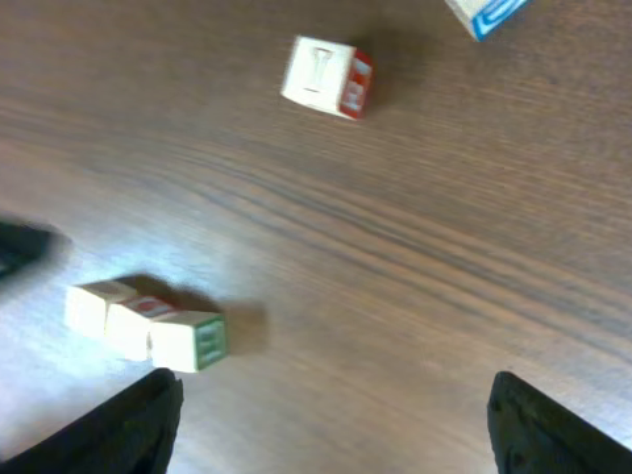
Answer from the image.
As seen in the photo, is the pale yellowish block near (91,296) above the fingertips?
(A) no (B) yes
B
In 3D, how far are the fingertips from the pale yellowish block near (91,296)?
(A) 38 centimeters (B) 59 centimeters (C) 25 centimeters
C
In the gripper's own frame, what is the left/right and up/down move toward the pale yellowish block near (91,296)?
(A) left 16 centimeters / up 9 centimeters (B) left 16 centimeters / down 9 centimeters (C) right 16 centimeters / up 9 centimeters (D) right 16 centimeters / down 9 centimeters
B
